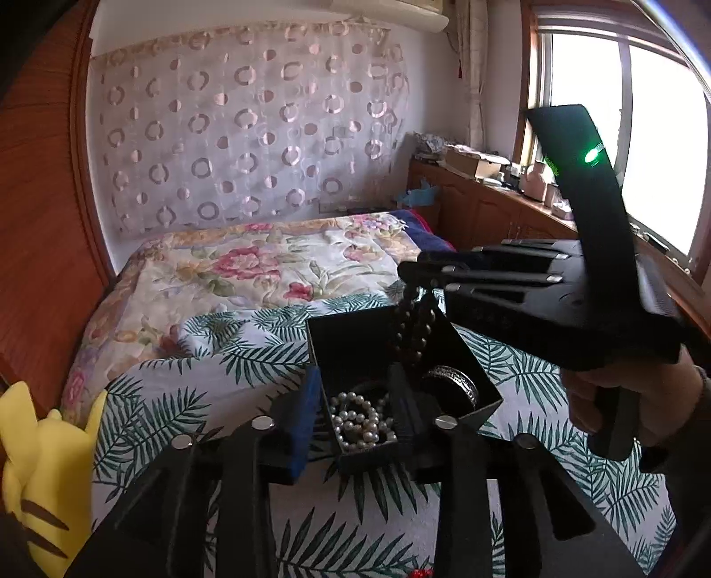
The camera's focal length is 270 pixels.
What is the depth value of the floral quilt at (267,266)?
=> Roughly 37.9 inches.
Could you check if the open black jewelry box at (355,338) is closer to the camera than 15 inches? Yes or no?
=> yes
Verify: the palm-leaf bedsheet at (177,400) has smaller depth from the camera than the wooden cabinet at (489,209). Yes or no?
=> yes
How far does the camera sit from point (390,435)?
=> Somewhere near 7.7 inches.
